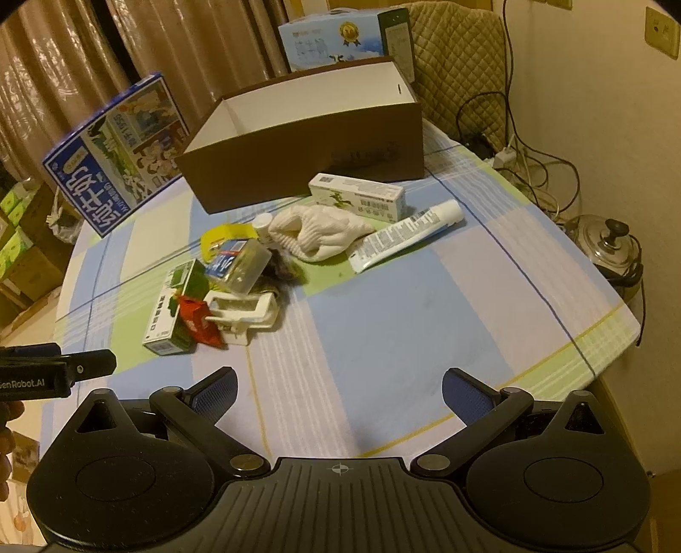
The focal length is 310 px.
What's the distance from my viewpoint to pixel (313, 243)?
34.0 cm
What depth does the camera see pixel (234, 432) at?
26.7 cm
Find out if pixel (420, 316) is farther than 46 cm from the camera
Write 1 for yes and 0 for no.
0
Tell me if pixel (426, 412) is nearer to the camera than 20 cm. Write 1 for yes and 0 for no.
0
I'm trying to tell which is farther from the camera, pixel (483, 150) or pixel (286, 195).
pixel (483, 150)
